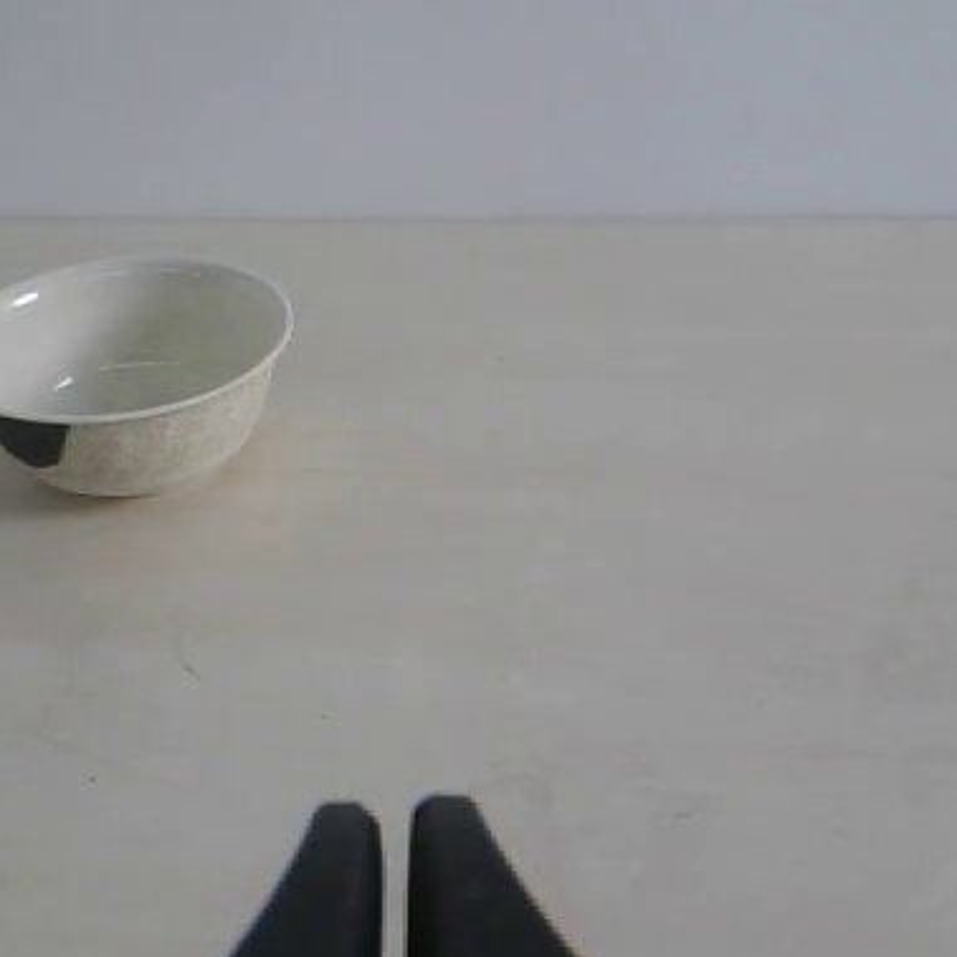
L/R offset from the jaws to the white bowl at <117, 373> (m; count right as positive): -0.108
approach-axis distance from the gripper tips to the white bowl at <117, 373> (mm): 397
